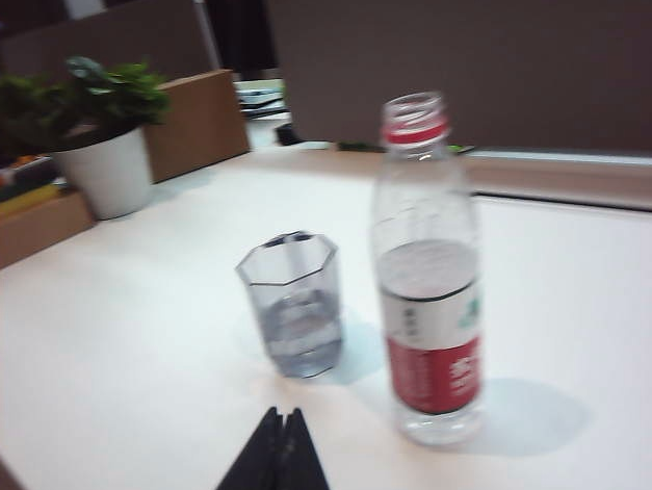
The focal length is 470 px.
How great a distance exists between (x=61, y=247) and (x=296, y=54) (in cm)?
52.9

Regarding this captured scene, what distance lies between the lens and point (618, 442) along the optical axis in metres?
0.306

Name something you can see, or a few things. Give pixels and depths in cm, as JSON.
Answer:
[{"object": "brown cardboard box", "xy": [201, 120], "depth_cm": 101.8}, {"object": "potted green plant", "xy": [104, 132], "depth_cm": 85.3}]

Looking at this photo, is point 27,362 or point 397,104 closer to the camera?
point 397,104

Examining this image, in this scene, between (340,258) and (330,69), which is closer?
(340,258)

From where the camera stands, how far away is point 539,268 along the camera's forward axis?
1.588 ft

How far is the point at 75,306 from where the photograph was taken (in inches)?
23.34

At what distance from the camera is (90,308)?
580mm

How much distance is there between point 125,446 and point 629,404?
1.233ft

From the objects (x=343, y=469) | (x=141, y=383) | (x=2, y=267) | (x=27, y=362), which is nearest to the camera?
(x=343, y=469)

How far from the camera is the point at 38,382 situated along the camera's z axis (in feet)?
1.539

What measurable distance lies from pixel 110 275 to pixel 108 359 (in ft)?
0.662

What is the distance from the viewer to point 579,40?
59.8 cm

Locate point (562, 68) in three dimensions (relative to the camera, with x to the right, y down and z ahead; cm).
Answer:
(31.4, -23.5, 62.9)

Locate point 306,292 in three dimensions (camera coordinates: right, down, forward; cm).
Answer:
(-1.5, 3.7, 36.1)

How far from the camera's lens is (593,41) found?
1.938 feet

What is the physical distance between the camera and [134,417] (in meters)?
0.403

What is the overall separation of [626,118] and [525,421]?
1.572 feet
